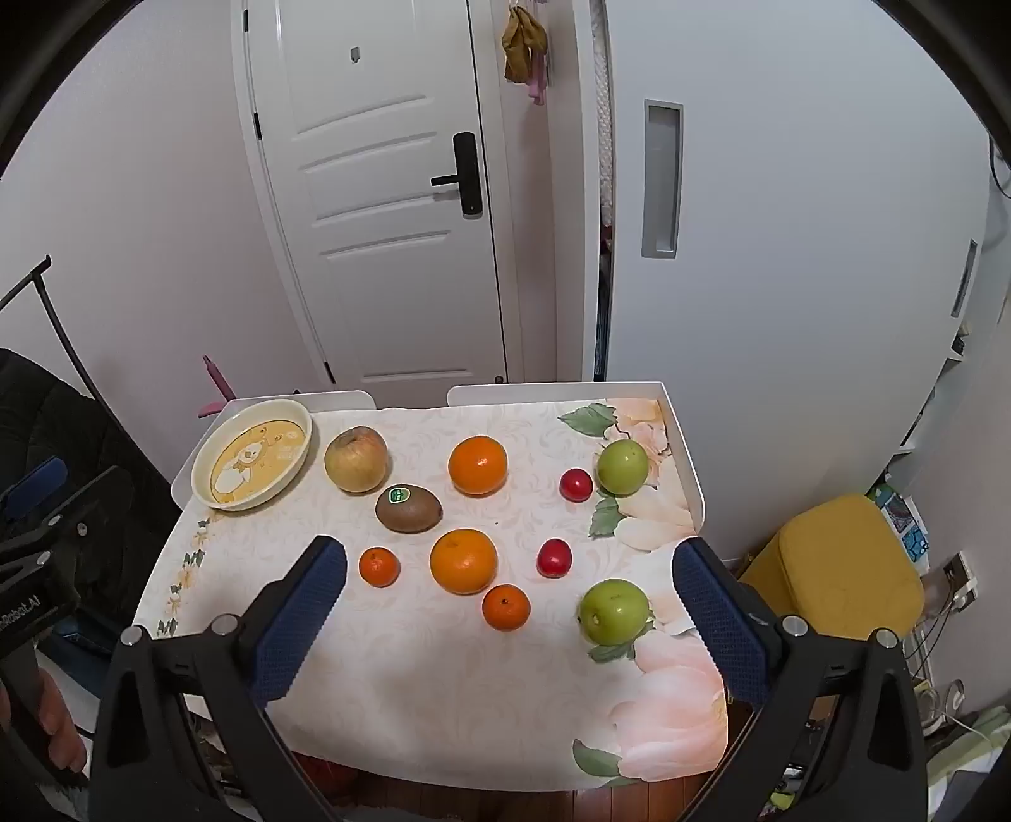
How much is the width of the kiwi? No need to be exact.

Around 65 mm, I'd say.

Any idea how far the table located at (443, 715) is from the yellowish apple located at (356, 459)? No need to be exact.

Straight line: 255 mm.

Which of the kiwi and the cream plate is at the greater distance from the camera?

Looks like the cream plate.

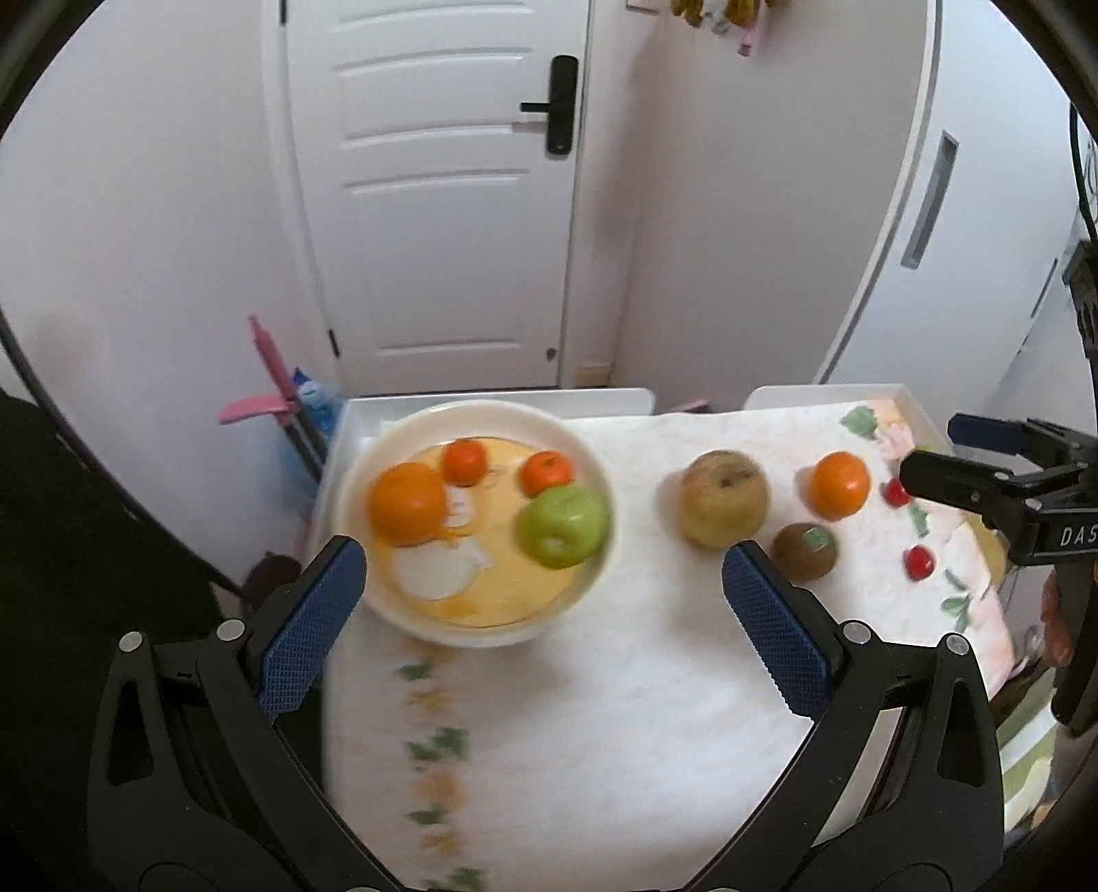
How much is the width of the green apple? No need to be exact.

Around 64 mm, I'd say.

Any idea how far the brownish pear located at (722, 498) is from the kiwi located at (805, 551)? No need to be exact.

Straight line: 83 mm.

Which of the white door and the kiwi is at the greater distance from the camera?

Looks like the white door.

